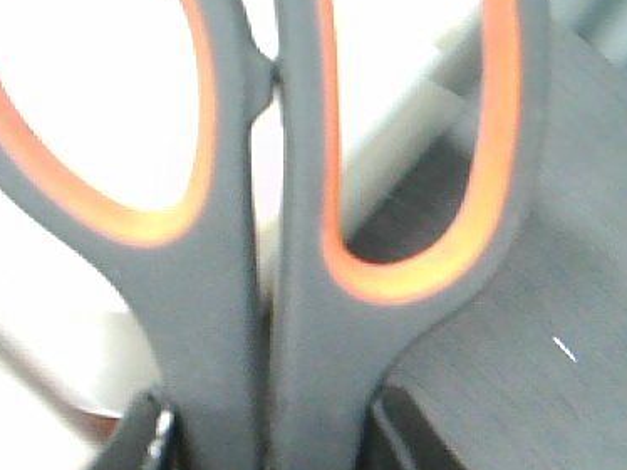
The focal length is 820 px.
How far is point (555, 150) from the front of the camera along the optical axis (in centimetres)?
58.2

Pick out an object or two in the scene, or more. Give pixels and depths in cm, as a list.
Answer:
- scissors (223, 344): 10.2 cm

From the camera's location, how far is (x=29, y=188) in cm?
10.0

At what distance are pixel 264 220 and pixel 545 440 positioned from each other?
411 millimetres

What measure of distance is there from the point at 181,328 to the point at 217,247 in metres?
0.012

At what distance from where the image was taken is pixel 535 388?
49.4 cm

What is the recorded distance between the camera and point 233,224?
98 mm

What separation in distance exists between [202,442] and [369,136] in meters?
0.141

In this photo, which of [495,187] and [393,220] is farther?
[393,220]

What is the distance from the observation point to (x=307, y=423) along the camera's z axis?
0.342ft

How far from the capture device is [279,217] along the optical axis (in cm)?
10.1

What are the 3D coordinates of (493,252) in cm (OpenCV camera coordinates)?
(2.2, 0.2, 10.2)

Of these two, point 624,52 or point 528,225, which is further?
point 624,52

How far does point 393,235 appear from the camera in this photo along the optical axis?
0.510 meters

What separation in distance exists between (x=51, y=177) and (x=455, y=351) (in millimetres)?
413

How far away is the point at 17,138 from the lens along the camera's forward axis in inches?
3.88

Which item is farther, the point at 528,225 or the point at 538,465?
the point at 528,225

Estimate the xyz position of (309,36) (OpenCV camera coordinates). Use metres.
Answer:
(0.000, -0.022, 0.093)
